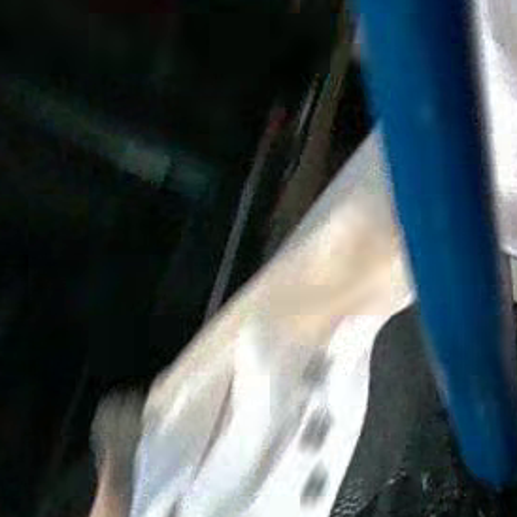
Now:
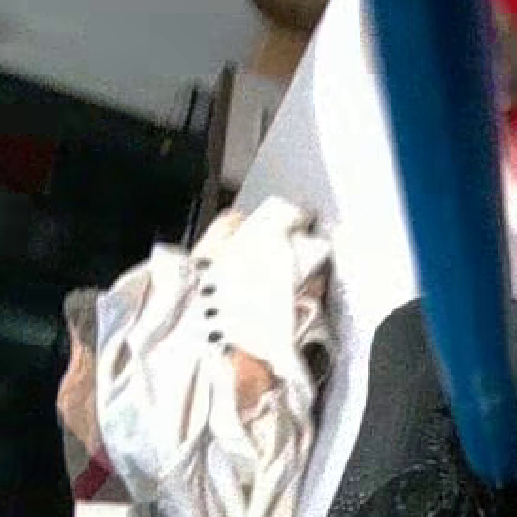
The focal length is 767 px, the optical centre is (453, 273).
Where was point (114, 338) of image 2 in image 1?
[153, 497]
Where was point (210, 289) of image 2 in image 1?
[320, 426]
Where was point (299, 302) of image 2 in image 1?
hidden
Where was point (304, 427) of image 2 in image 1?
out of view
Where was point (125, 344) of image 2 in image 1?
[170, 510]
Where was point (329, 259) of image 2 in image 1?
hidden
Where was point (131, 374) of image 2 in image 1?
out of view
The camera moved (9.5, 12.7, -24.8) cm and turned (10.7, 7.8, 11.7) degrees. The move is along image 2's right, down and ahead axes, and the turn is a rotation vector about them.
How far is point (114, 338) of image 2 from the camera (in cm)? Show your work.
Match in image 1: (153, 497)
Lens distortion: small
With the camera's turn undone = (153, 497) rotated by (-10.7, -7.8, -11.7) degrees = (69, 763)
Shift in y = 763 - 338 = 425 px
Pixels from centre = 763 - 273 = 490 px
Depth = (focal length · move down - pixels from centre · move ahead) / shift = (767 · 12.7 - 490 · (-24.8)) / 425 = (9740.9 - (-12152)) / 425 = 21892.9 / 425 = 51.5 cm
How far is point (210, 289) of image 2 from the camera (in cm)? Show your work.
Match in image 1: (320, 426)
Lens distortion: small
With the camera's turn undone = (320, 426) rotated by (-10.7, -7.8, -11.7) degrees = (251, 628)
Shift in y = 628 - 289 = 339 px
Pixels from centre = 628 - 273 = 355 px
Depth = (focal length · move down - pixels from centre · move ahead) / shift = (767 · 12.7 - 355 · (-24.8)) / 339 = (9740.9 - (-8804)) / 339 = 18544.9 / 339 = 54.7 cm
